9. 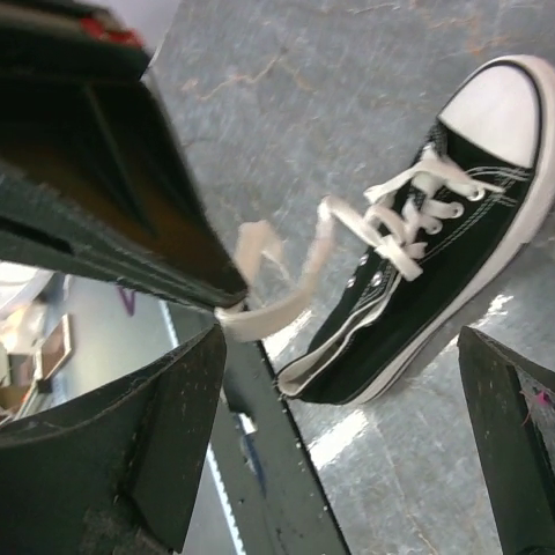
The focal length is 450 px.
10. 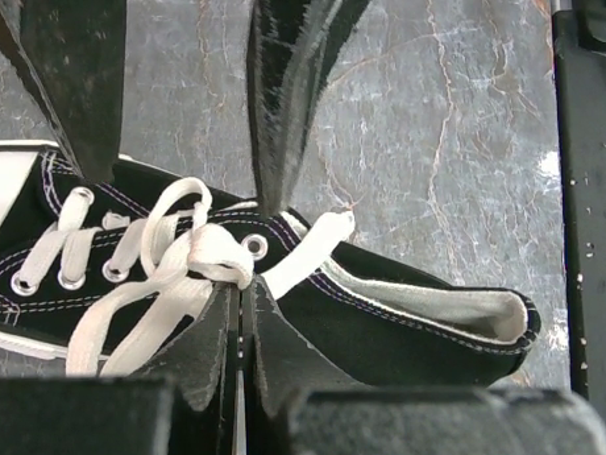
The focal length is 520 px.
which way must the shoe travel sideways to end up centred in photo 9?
left

